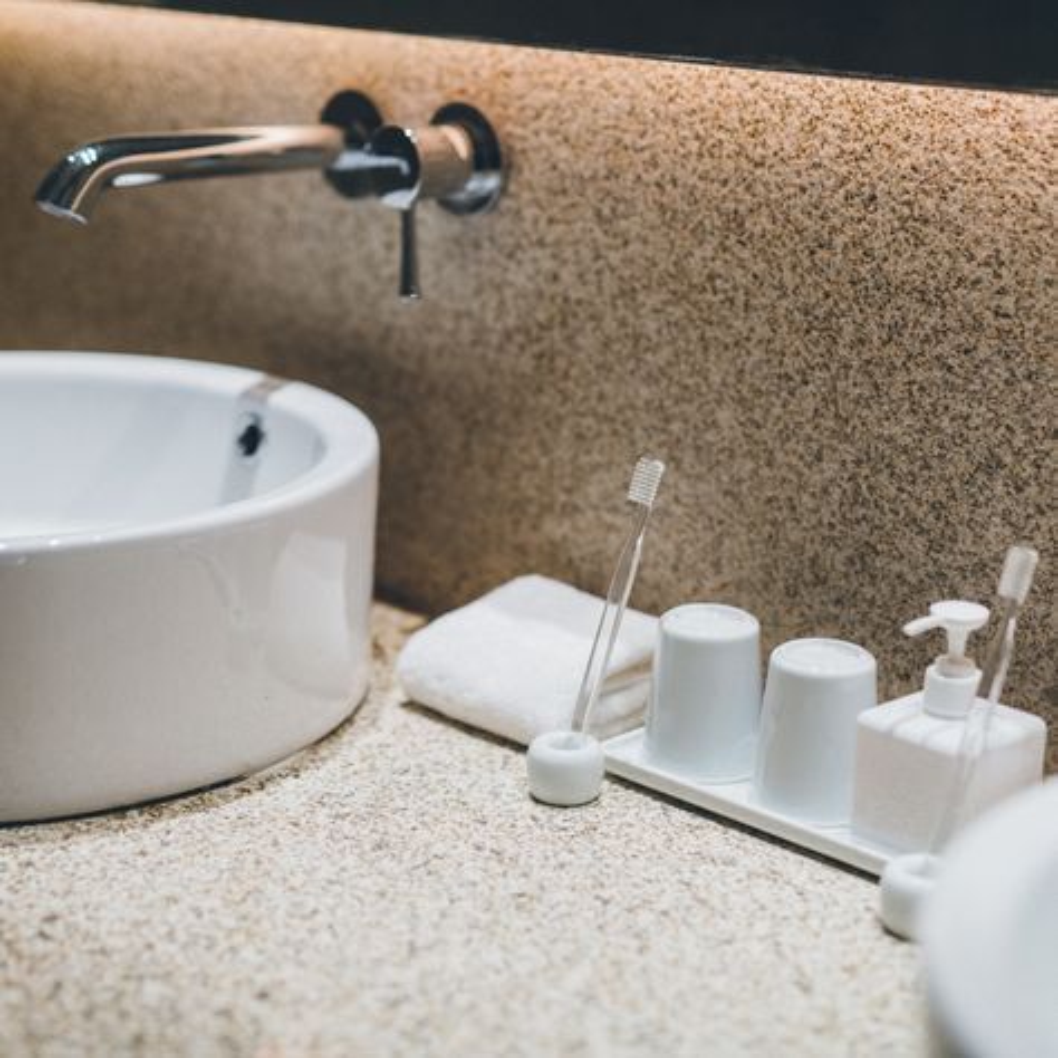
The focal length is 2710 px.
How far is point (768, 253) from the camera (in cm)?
158.5
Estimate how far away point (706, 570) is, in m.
1.668
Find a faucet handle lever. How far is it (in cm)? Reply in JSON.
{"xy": [409, 257], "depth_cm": 169.6}
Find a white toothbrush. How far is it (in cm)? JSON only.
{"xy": [572, 746], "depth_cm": 154.0}
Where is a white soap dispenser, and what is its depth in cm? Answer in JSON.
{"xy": [936, 744], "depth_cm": 142.4}
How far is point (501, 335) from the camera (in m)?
1.746
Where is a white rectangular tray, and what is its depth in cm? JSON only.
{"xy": [739, 806], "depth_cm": 150.7}
